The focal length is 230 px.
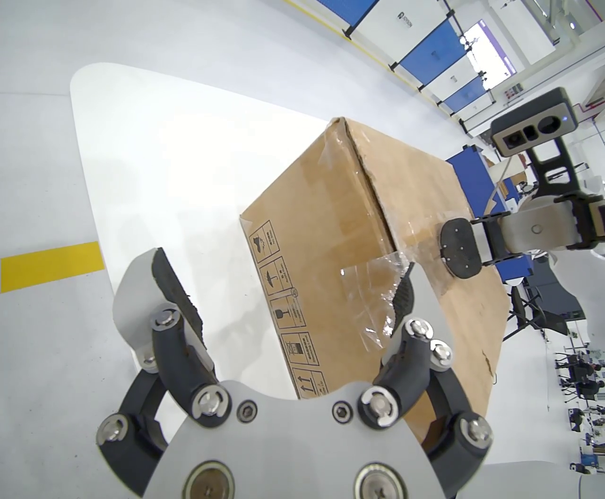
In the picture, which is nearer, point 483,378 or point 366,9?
point 483,378

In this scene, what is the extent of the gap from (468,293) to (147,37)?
166.3 cm

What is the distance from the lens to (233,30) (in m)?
1.468

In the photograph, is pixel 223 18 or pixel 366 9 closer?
pixel 223 18

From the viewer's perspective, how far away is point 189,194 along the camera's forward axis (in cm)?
24.1

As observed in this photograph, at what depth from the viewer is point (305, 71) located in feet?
6.206

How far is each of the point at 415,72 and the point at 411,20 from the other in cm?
116.6

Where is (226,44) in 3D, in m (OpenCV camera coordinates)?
(-0.434, -1.354, 1.381)

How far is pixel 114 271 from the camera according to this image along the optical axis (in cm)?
17.9

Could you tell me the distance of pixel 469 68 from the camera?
4331 mm

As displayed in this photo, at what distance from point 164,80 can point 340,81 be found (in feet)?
8.636

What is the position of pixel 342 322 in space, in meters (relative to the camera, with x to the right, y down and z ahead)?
(0.039, 0.054, 0.180)

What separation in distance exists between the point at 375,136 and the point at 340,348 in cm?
17.6

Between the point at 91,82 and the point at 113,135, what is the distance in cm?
6.7

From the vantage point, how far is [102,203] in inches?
7.45

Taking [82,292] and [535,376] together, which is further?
[535,376]

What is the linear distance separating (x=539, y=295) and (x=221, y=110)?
159.85 inches

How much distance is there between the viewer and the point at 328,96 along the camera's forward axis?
2014mm

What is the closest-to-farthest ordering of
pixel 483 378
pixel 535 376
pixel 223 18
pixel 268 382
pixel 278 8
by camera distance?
pixel 483 378 → pixel 268 382 → pixel 223 18 → pixel 278 8 → pixel 535 376

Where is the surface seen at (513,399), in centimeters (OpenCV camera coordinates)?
(259.3, 171.1, 241.5)

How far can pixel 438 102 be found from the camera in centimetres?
518.7

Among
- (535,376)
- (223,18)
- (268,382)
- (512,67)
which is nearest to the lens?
(268,382)

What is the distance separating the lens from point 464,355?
17.2 centimetres
